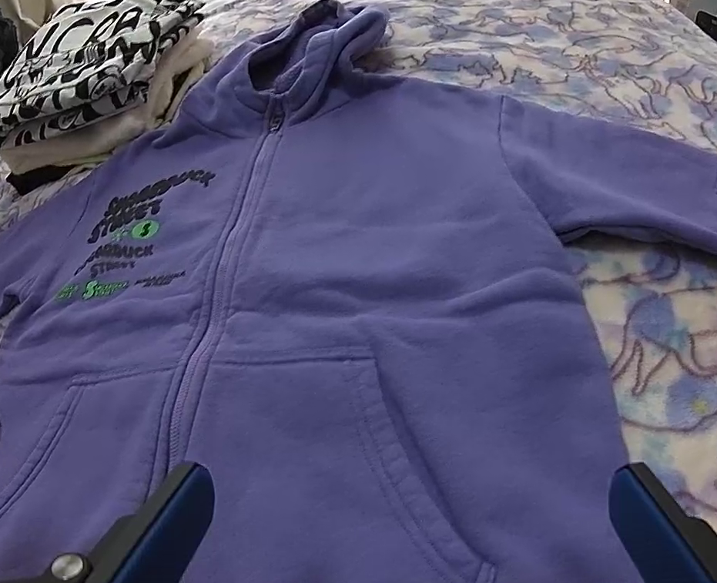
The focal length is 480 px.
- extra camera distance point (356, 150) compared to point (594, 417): 8 in
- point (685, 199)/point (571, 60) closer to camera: Point (685, 199)
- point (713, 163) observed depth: 13 in
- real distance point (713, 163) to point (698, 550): 16 in
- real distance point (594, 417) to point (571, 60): 19 in
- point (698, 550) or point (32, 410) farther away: Point (32, 410)
